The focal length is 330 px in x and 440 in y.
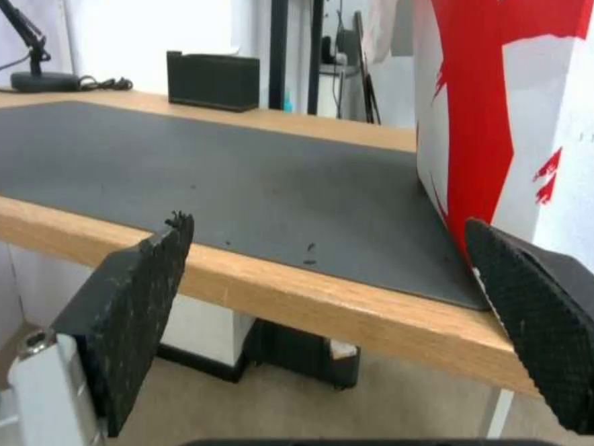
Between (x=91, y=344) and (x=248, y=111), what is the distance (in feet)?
2.68

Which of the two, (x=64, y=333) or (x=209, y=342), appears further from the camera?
(x=209, y=342)

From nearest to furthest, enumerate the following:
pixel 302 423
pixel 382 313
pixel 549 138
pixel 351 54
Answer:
pixel 549 138
pixel 382 313
pixel 302 423
pixel 351 54

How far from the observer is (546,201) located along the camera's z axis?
0.625ft

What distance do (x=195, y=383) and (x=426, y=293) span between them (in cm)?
112.3

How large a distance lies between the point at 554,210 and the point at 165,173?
1.322 feet

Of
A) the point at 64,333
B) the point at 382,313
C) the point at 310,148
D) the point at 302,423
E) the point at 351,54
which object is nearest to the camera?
the point at 64,333

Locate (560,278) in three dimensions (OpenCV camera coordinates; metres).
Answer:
(0.071, 0.011, 0.087)

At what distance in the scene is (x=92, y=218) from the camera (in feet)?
1.08

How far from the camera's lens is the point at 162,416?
3.589 ft

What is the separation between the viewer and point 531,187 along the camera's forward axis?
19.5cm

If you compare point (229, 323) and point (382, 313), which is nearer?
point (382, 313)

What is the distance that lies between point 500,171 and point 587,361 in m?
0.16

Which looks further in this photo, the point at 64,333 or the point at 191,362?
the point at 191,362

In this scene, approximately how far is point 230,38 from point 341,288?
80.6 centimetres

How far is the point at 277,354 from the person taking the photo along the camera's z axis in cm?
126.7

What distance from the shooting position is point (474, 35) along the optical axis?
0.23 metres

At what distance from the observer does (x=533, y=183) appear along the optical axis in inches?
7.61

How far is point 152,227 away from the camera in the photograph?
12.47 inches

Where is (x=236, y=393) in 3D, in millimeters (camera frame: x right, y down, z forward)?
(-218, 459, 1178)

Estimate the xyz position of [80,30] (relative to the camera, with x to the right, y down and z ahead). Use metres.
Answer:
(-0.669, -0.445, 1.030)

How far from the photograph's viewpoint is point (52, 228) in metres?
0.32

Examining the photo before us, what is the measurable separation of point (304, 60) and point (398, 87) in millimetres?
1719
